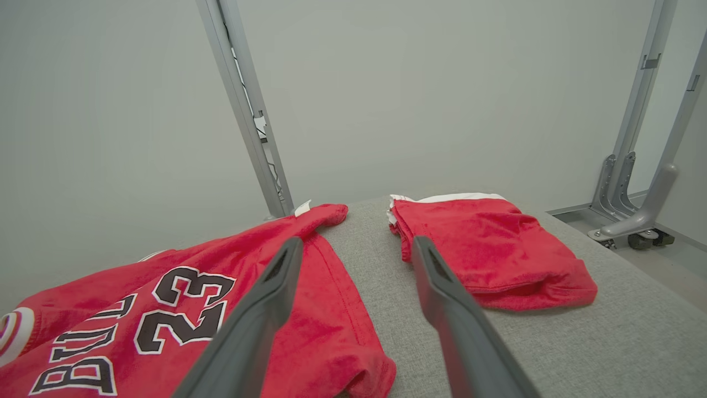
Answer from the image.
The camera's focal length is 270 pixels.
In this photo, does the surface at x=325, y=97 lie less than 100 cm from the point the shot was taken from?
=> yes
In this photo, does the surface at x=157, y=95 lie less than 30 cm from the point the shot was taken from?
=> no
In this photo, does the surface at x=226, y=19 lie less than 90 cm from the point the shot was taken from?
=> yes
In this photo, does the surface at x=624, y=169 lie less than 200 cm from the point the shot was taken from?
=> yes
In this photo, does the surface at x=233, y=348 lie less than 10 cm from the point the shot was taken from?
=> yes
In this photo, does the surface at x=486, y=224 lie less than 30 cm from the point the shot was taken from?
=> yes
